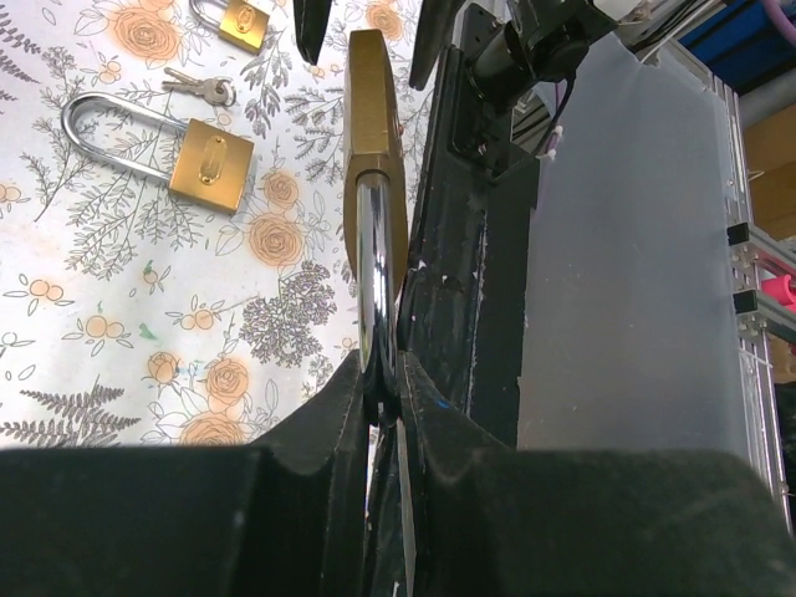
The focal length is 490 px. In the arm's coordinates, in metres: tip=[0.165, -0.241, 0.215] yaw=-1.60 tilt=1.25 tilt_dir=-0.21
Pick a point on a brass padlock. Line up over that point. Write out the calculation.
Brass padlock: pixel (371, 136)
Where the gripper would land: (238, 416)
Error right in the image ≈ -0.027 m (measured parallel to the ground, though from here the point appears right of the landing spot)
Error up in the image ≈ 0.042 m
Image right, in the arm's axes = (cos(yaw), sin(yaw)) = (cos(-1.60), sin(-1.60)) = (-0.029, -1.000)
Image up, in the arm's axes = (-sin(yaw), cos(yaw)) = (1.000, -0.029)
Move = error right · image right + error up · image up = -0.027 · (-0.029, -1.000) + 0.042 · (1.000, -0.029) = (0.043, 0.026) m
Goal = tip + move = (0.165, -0.241) + (0.043, 0.026) = (0.208, -0.215) m
Distance to move = √(0.043² + 0.026²) = 0.050 m
Lined up already (within 0.02 m)? 0.050 ≥ 0.02, so no
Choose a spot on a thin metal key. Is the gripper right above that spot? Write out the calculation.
Thin metal key: pixel (217, 90)
Where the gripper would land: (238, 416)
Error right in the image ≈ -0.042 m
Error up in the image ≈ 0.232 m
Image right, in the arm's axes = (cos(yaw), sin(yaw)) = (cos(-1.60), sin(-1.60)) = (-0.029, -1.000)
Image up, in the arm's axes = (-sin(yaw), cos(yaw)) = (1.000, -0.029)
Move = error right · image right + error up · image up = -0.042 · (-0.029, -1.000) + 0.232 · (1.000, -0.029) = (0.233, 0.035) m
Goal = tip + move = (0.165, -0.241) + (0.233, 0.035) = (0.398, -0.206) m
Distance to move = √(0.233² + 0.035²) = 0.236 m
Lined up (within 0.02 m)? 0.236 ≥ 0.02, so no
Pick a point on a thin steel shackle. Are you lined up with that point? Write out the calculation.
Thin steel shackle: pixel (81, 102)
Where the gripper would land: (238, 416)
Error right in the image ≈ -0.120 m
Error up in the image ≈ 0.186 m
Image right, in the arm's axes = (cos(yaw), sin(yaw)) = (cos(-1.60), sin(-1.60)) = (-0.029, -1.000)
Image up, in the arm's axes = (-sin(yaw), cos(yaw)) = (1.000, -0.029)
Move = error right · image right + error up · image up = -0.120 · (-0.029, -1.000) + 0.186 · (1.000, -0.029) = (0.189, 0.115) m
Goal = tip + move = (0.165, -0.241) + (0.189, 0.115) = (0.354, -0.126) m
Distance to move = √(0.189² + 0.115²) = 0.221 m
Lined up (within 0.02 m)? 0.221 ≥ 0.02, so no
